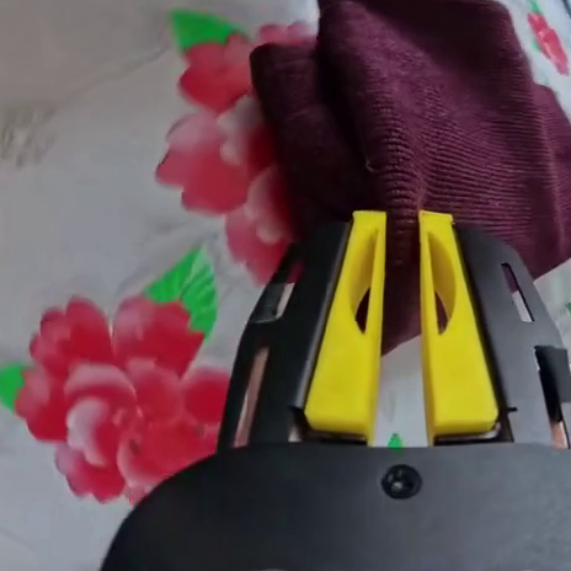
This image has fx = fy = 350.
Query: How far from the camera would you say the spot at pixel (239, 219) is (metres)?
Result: 0.262 m.
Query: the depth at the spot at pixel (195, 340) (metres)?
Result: 0.254 m.
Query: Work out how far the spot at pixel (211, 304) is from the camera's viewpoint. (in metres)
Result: 0.257 m.
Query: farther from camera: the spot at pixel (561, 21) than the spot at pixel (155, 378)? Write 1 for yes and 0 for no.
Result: 1
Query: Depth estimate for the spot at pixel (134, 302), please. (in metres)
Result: 0.242 m.
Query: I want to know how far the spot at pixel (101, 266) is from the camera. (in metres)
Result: 0.234 m.
